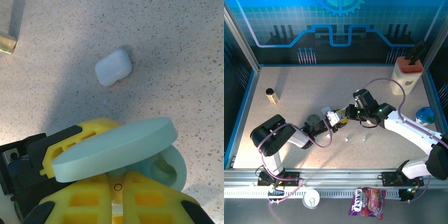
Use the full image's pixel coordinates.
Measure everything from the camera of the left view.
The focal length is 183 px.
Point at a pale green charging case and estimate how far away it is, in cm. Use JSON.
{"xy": [118, 149], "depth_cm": 6.9}
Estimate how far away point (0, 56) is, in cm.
49.4
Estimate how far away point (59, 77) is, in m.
0.364
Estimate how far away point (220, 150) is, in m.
0.213
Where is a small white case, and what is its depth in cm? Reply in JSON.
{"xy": [113, 68], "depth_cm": 27.5}
